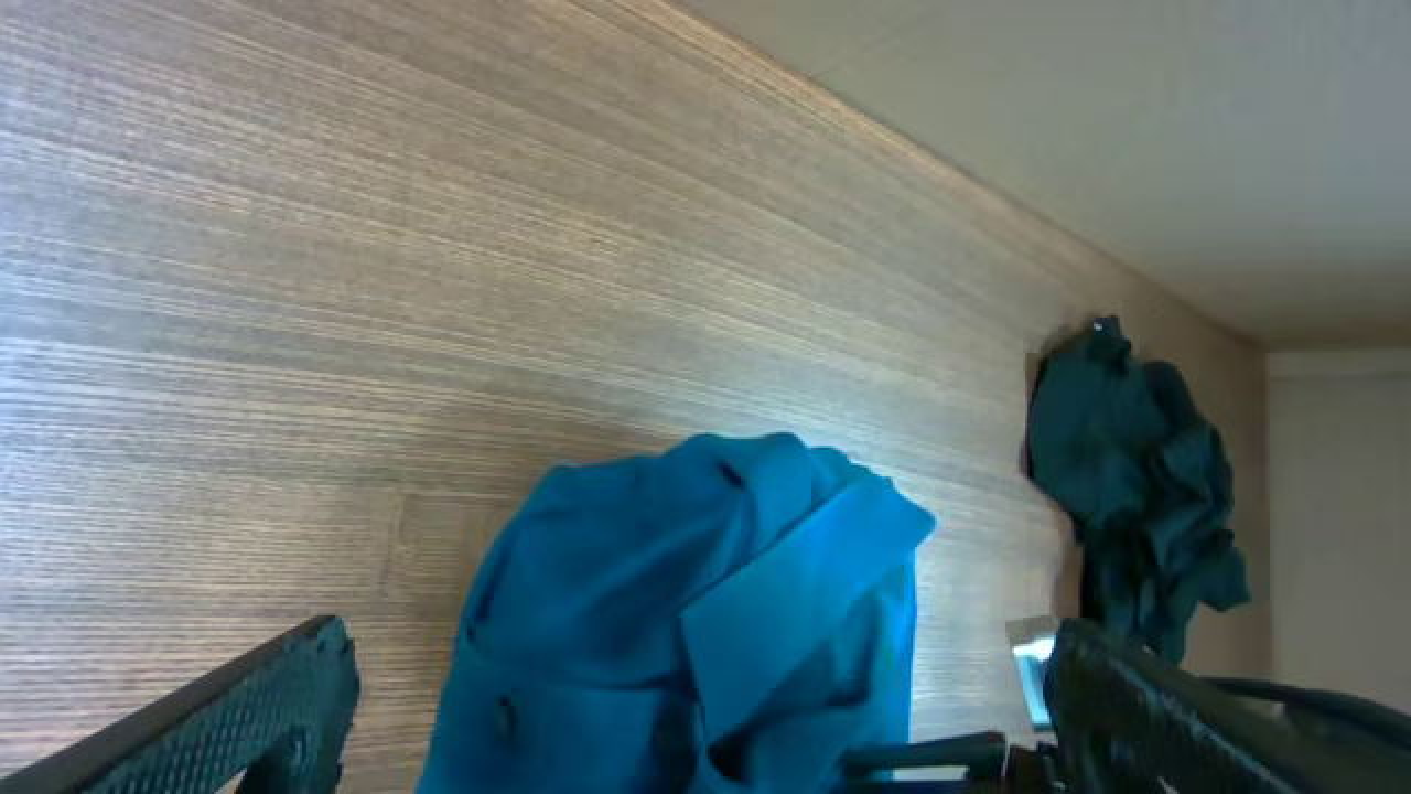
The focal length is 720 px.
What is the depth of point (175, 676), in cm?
24.9
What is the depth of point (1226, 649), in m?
0.74
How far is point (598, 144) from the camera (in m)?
0.36
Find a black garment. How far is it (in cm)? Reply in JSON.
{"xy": [1129, 464], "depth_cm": 57.4}
